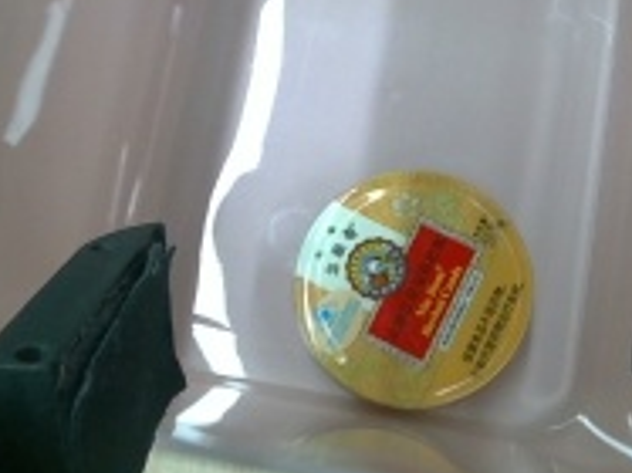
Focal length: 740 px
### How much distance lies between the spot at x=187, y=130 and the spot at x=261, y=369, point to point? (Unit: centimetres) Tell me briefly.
Roughly 8.8cm.

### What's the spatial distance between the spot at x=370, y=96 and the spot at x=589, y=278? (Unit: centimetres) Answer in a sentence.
It comes to 9.7cm.

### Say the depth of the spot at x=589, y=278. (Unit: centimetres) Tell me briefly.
Around 23.8cm.

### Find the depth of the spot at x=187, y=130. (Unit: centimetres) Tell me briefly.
Estimated at 25.9cm.

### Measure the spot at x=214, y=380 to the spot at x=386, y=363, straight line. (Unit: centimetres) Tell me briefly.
approx 6.0cm

